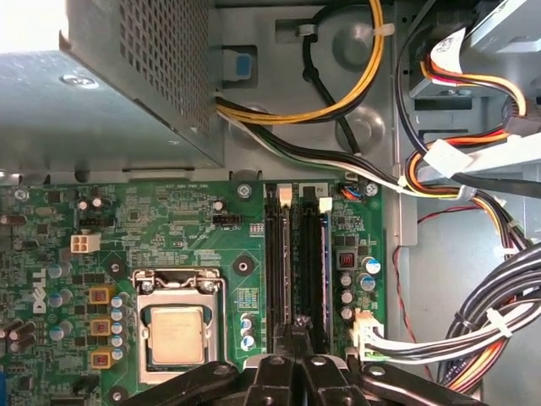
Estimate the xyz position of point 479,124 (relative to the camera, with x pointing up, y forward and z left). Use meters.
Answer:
(0.048, 0.194, -0.123)

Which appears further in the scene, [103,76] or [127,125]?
[127,125]

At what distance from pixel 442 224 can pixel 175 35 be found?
0.178 m

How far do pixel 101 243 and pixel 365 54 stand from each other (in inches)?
7.60

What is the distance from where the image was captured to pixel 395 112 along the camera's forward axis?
0.197m

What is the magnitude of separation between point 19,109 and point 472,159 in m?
0.140

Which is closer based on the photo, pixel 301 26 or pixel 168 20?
pixel 168 20

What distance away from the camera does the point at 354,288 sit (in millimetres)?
183

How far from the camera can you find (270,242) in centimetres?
18.6

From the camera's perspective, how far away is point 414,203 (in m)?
0.195

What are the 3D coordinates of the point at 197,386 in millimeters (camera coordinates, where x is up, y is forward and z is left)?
(-49, 91, 20)

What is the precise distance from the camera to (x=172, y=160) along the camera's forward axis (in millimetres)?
169

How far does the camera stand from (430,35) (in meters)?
0.137

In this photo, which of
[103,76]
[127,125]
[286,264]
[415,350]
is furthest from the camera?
[286,264]

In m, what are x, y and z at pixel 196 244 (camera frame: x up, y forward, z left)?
(-0.021, 0.193, 0.042)

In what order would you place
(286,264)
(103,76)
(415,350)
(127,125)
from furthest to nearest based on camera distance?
1. (286,264)
2. (415,350)
3. (127,125)
4. (103,76)

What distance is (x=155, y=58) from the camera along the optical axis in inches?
3.63

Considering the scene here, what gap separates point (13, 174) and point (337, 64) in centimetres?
21.1

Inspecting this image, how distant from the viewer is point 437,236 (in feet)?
0.666

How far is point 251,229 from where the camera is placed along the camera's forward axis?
193 millimetres

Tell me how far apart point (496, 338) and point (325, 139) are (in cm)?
12.9

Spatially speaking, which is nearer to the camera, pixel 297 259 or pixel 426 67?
pixel 426 67

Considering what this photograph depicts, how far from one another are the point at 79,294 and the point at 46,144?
0.104 m
